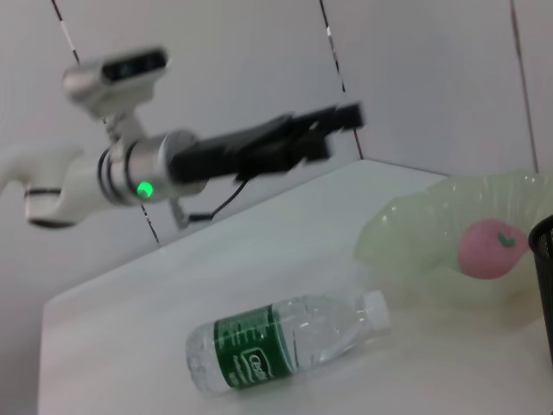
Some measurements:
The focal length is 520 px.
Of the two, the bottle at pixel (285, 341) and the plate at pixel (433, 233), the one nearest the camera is the bottle.
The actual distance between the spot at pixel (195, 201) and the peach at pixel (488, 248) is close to 0.543 m.
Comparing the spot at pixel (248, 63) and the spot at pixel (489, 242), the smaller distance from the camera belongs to the spot at pixel (489, 242).
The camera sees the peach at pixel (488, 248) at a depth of 0.467 m.
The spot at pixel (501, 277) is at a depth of 0.411 m.
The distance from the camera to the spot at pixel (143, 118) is 0.825 m.
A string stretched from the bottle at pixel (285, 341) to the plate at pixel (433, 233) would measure 0.228 m.
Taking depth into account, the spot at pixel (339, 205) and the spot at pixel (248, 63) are 0.282 m apart.
